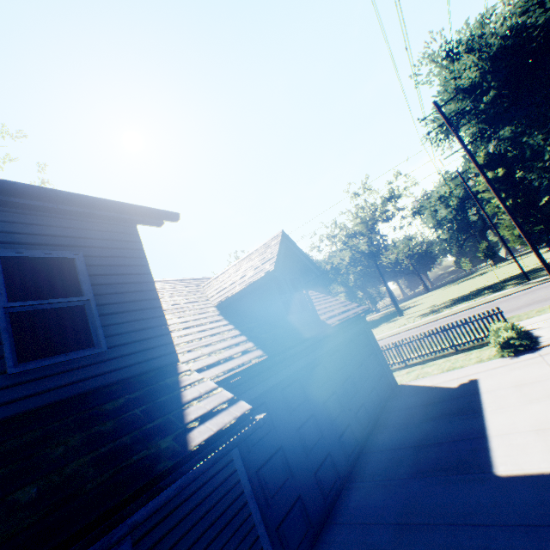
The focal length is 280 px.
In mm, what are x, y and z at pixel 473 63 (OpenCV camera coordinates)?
(23173, -24674, 32031)

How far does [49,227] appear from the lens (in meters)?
4.10

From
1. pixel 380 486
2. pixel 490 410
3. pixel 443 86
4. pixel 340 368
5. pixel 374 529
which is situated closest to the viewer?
pixel 374 529

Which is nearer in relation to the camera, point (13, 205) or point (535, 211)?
point (13, 205)

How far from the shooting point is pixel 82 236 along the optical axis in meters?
4.41

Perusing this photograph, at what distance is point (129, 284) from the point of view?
4656 mm

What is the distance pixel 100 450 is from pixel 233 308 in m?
6.52

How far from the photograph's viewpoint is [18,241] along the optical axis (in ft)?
12.2

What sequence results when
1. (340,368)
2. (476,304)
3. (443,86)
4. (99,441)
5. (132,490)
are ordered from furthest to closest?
(443,86) > (476,304) > (340,368) > (99,441) > (132,490)

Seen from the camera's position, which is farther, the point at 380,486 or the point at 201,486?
the point at 380,486

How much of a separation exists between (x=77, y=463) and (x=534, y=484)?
6.53 m

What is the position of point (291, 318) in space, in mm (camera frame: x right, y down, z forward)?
(517, 1338, 8477)

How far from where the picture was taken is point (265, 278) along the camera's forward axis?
25.0 ft

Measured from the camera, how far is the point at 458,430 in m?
6.80

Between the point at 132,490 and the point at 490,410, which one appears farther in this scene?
the point at 490,410

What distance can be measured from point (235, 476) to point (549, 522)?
14.7 feet

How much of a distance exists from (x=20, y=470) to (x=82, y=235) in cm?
320

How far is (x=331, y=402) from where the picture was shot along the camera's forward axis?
302 inches

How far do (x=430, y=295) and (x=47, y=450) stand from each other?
72.5 m

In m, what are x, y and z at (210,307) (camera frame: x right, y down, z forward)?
(-2.07, 1.04, 8.90)

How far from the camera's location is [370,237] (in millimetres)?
41875

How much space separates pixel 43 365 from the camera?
3291 mm

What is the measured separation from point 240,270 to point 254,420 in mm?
6255
